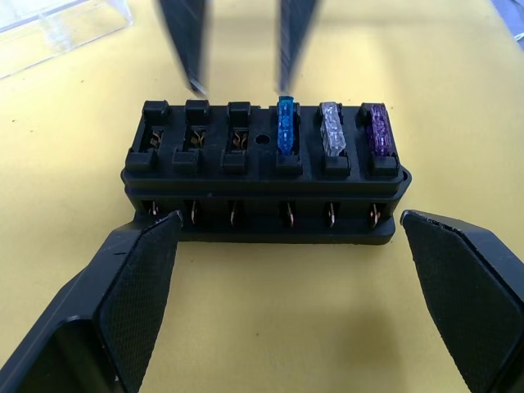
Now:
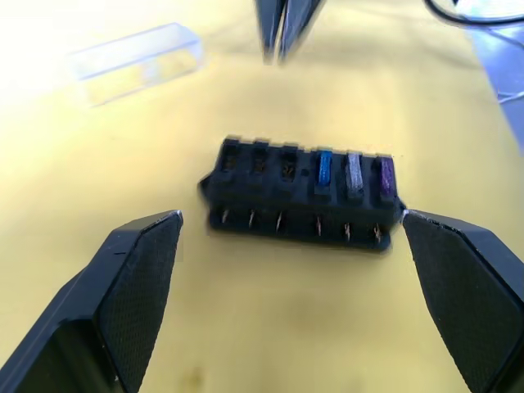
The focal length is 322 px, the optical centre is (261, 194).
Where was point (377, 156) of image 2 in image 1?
[363, 103]
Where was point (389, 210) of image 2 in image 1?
[388, 181]
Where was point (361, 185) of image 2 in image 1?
[343, 145]
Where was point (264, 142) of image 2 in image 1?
[200, 100]
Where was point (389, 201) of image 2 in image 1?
[386, 168]
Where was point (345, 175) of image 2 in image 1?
[321, 137]
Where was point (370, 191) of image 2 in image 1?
[358, 155]
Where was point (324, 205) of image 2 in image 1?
[293, 181]
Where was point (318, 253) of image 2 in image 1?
[295, 251]
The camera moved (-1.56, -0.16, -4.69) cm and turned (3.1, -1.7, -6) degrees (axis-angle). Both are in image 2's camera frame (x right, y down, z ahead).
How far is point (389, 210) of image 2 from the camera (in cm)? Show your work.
In image 1: (388, 181)
Lens distortion: small
Without the rotation = (388, 181) rotated by (-3.1, 1.7, 6) degrees = (399, 212)
Disparity in x = 399 - 389 = 10 px
Pixels from centre = 399 - 261 = 138 px
Depth = (focal length * move right - pixels from centre * move ahead) / disparity = (322 * (-1.56) - 138 * (-4.69)) / 10 = (-502.32 - (-647.22)) / 10 = 144.9 / 10 = 14.5 cm
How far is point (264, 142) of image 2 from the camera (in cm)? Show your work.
In image 1: (200, 100)
Lens distortion: small
Without the rotation = (200, 100) rotated by (-3.1, 1.7, 6) degrees = (220, 114)
Disparity in x = 220 - 264 = -44 px
Pixels from centre = 220 - 261 = -41 px
Depth = (focal length * move right - pixels from centre * move ahead) / disparity = (322 * (-1.56) - (-41) * (-4.69)) / (-44) = (-502.32 - 192.29) / (-44) = -694.61 / (-44) = 15.8 cm
